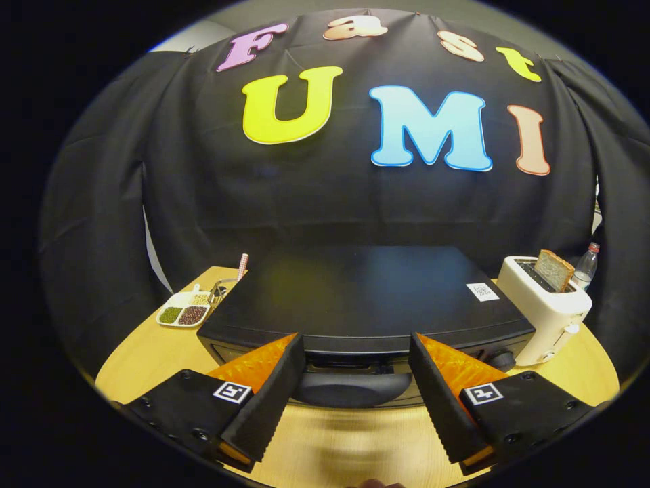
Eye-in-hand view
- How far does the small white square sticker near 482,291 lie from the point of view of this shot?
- 190 millimeters
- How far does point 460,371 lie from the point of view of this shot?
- 73 millimeters
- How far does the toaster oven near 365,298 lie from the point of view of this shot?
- 210 millimeters
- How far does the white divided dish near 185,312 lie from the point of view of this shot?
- 403 millimeters
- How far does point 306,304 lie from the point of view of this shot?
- 207 millimeters
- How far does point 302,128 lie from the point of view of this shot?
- 518 millimeters
